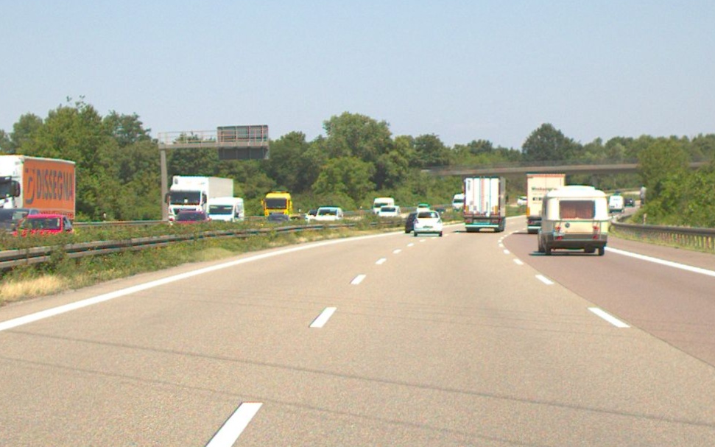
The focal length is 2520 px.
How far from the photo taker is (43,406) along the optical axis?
60.4 feet

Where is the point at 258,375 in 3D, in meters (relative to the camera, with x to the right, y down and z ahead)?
(-0.84, 1.28, 21.35)

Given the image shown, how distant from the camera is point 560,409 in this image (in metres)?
18.2

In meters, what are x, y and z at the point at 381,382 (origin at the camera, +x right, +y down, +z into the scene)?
(0.19, 1.28, 20.46)

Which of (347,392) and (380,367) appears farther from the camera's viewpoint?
(380,367)

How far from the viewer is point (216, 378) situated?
21114mm

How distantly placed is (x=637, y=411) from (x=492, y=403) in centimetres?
130

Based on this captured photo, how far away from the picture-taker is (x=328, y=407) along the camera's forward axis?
60.5 ft

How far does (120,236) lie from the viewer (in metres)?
59.2

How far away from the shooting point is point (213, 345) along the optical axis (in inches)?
1029

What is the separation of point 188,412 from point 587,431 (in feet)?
9.73

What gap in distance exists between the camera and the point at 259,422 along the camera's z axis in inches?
670

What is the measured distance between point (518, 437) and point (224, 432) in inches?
74.3

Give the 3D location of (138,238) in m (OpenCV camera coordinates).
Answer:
(-5.42, 0.38, 62.35)

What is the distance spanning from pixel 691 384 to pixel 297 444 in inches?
233

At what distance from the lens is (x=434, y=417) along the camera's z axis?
57.8 ft

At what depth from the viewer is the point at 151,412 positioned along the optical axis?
17.6 meters

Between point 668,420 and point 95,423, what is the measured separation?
12.7ft

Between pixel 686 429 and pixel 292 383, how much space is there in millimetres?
4581
